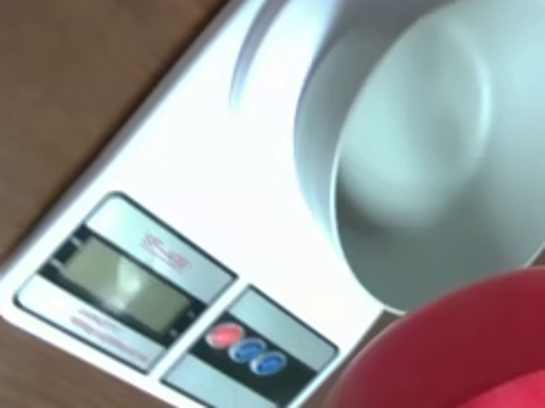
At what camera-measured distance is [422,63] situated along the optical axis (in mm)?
279

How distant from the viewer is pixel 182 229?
0.904ft

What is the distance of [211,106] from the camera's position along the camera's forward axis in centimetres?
26.2

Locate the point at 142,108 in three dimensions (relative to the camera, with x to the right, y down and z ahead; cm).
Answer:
(-4.6, -3.4, 26.1)

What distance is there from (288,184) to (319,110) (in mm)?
41

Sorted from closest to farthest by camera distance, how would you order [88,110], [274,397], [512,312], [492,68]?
[512,312] < [88,110] < [492,68] < [274,397]

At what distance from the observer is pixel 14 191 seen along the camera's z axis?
26.2 centimetres

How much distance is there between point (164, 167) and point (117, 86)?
35 millimetres

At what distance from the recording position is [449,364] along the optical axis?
7.5 cm

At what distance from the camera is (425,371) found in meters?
0.08

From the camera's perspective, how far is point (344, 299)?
0.33 metres

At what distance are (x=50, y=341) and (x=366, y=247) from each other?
0.12 meters

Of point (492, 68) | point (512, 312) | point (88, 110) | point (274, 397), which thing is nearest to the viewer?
point (512, 312)

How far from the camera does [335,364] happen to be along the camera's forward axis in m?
0.34

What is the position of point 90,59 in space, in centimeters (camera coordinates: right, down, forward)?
(-6.3, -5.1, 25.9)

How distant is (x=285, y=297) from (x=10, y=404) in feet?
0.38

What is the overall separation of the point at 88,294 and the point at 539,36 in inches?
7.42

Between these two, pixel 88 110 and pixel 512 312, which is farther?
pixel 88 110

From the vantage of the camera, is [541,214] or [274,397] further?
[274,397]

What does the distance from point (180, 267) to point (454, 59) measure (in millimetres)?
134

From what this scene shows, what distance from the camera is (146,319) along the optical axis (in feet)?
0.94

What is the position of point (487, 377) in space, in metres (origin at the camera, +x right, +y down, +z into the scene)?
(0.021, 0.017, 0.071)

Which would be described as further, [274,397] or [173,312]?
[274,397]
